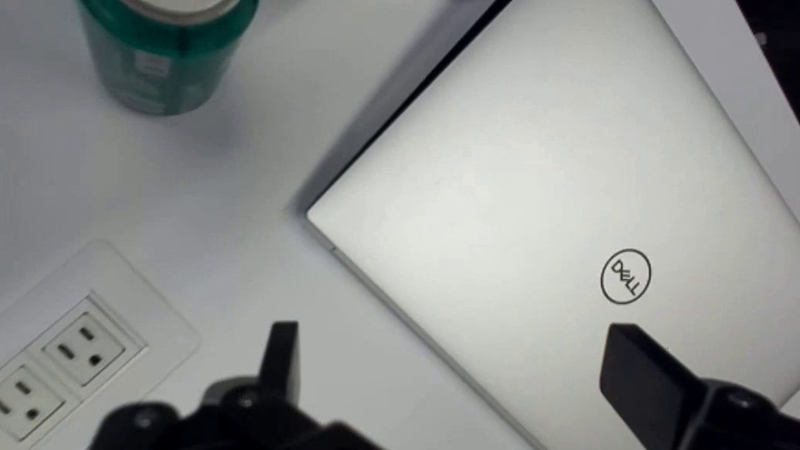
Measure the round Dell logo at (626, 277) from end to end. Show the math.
Real size ≈ 3.7 cm
Edge pixels: (626, 248), (626, 304)
Size in pixels = 304 - 248 = 56 px
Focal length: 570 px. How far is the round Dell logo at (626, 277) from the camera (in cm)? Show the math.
Depth = focal length × real size / size in pixels = 570 × 3.7 / 56 = 37.7 cm
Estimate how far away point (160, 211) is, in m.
0.293
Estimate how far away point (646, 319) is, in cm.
38.9
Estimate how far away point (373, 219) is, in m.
0.312
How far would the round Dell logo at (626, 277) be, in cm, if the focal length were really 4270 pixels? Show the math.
Depth = focal length × real size / size in pixels = 4270 × 3.7 / 56 = 282.1 cm
